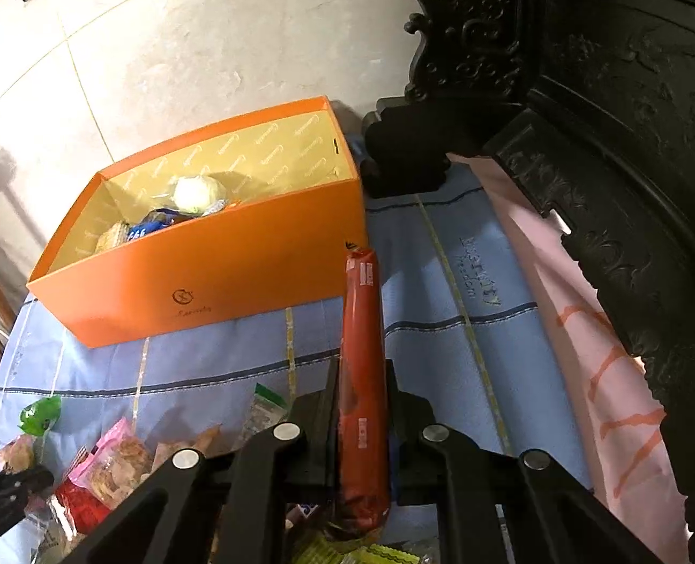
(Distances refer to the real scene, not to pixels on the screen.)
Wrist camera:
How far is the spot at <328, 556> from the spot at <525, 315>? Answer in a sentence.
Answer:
They're about 238 millimeters apart.
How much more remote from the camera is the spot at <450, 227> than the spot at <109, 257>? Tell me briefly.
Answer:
Approximately 122 millimeters.
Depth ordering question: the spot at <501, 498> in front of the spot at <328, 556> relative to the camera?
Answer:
yes
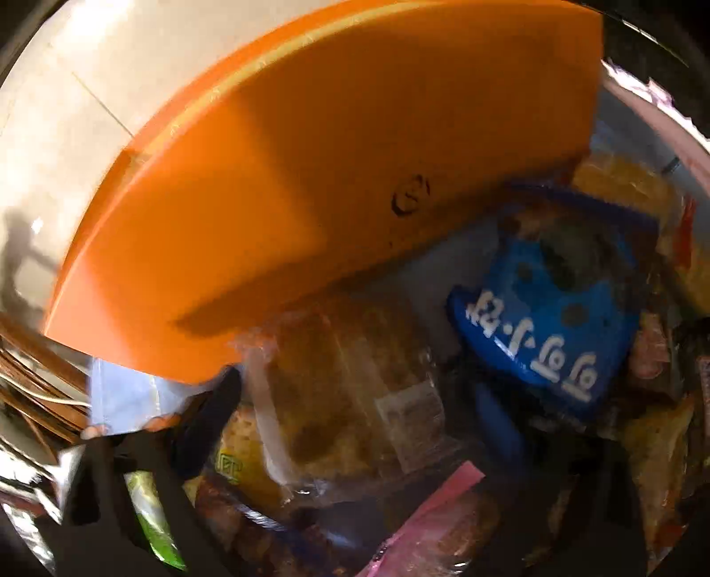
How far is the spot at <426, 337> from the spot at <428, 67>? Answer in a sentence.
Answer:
They're about 109 millimeters apart.
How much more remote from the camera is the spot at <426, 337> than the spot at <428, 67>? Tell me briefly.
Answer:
Approximately 70 millimeters.
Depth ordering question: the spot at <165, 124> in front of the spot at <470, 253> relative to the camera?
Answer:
no
